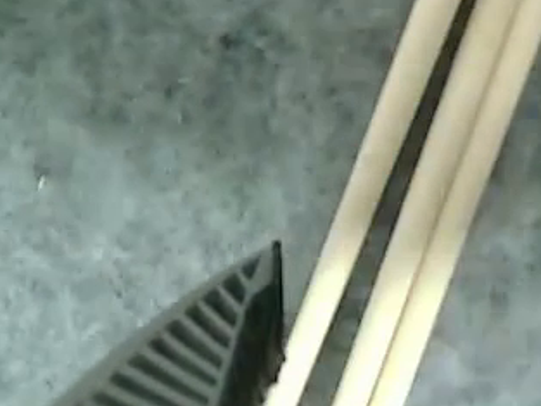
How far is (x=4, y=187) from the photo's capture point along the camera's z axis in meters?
0.148

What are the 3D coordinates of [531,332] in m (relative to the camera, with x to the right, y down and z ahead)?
(0.049, 0.025, 0.146)

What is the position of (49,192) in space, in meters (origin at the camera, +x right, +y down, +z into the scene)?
(-0.040, -0.002, 0.148)

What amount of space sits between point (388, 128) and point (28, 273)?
0.074 metres

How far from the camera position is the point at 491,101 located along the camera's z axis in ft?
0.405

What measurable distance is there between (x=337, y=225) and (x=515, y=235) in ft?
0.105

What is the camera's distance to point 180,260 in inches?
5.92

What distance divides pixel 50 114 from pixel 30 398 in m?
0.062

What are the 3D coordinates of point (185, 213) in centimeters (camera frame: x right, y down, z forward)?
(-1.5, 0.2, 14.6)

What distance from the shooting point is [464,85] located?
0.403 feet

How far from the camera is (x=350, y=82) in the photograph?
0.432 feet

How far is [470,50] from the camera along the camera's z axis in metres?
0.121

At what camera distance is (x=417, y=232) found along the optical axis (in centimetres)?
13.6

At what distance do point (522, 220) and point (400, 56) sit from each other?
3.8 cm

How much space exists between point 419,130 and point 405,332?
0.126 ft

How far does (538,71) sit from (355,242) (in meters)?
0.043

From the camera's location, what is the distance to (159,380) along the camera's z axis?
100mm

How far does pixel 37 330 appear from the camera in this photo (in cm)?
16.1
